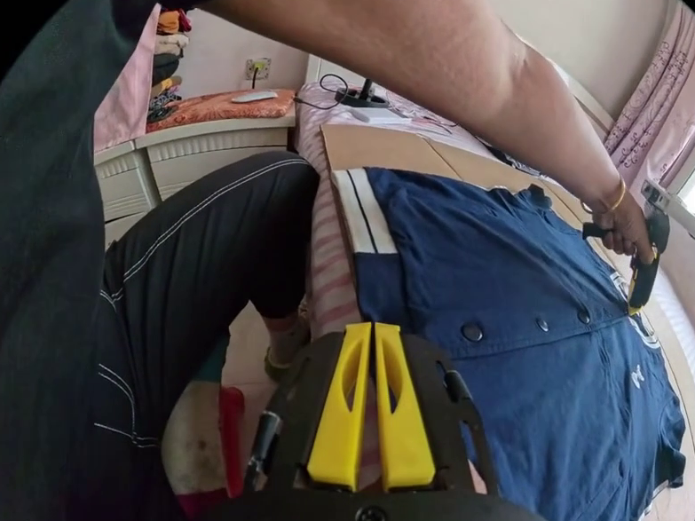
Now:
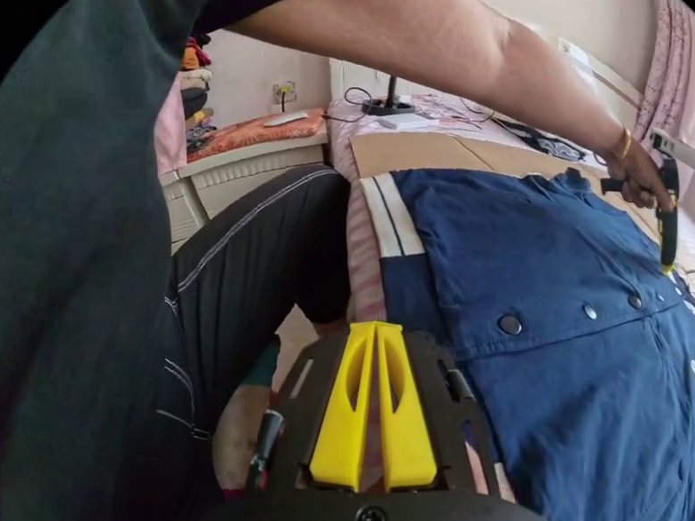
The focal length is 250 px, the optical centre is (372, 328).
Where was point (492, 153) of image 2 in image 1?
[460, 161]
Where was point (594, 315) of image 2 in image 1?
[546, 328]
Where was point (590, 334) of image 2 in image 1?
[542, 344]
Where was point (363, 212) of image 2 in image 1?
[332, 207]
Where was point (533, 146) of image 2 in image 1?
[499, 158]
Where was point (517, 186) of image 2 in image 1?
[484, 198]
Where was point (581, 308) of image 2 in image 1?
[536, 320]
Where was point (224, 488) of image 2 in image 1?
[177, 493]
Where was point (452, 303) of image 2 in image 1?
[420, 306]
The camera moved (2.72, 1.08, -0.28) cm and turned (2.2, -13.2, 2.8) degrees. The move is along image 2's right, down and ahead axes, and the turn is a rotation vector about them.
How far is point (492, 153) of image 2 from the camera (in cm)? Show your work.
Match in image 1: (460, 161)
Lens distortion: too large to triangulate
Depth by eye: about 53.0 cm
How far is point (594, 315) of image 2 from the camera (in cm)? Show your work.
Match in image 1: (546, 328)
Lens distortion: too large to triangulate
Depth by eye: about 22.7 cm
